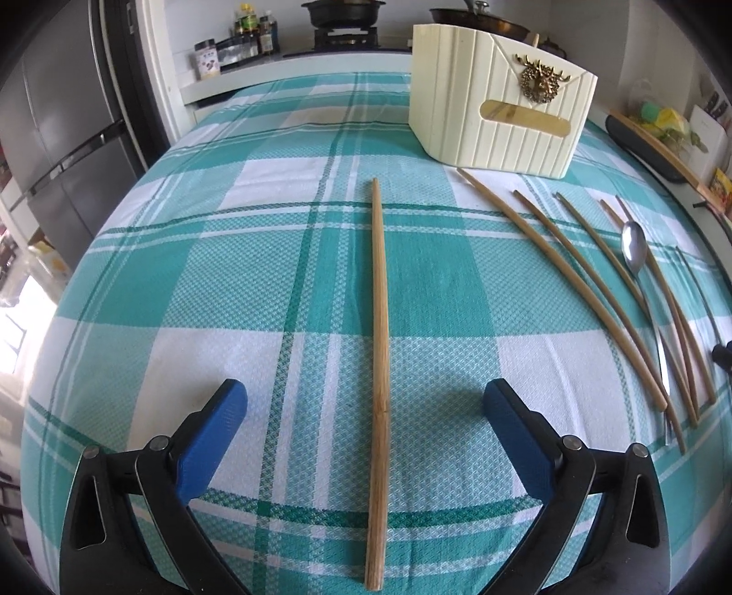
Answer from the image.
Estimate depth: the spot at pixel (427, 408). I need it in centimeters. Round it.
11 cm.

How far is the chopstick located at (379, 366) from me, looking through this camera, in centimeters? Round it.
12 cm.

Estimate the distance that separates the spot at pixel (137, 229) and the chopstick located at (379, 366). I need it in centimeters. Round it.
23 cm.

Which is closer: the spot at pixel (142, 403), the spot at pixel (578, 259)?
The spot at pixel (142, 403).

Which one is less deep in the scene, the spot at pixel (137, 229) or the spot at pixel (500, 459)?
The spot at pixel (500, 459).

